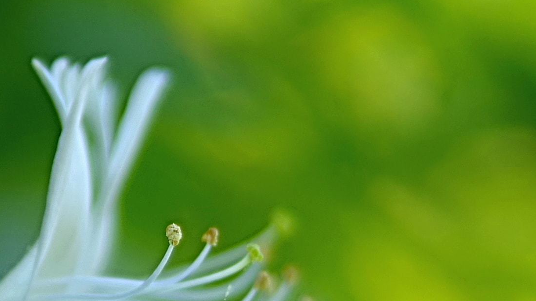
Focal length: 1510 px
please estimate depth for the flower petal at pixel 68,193 11.2 cm
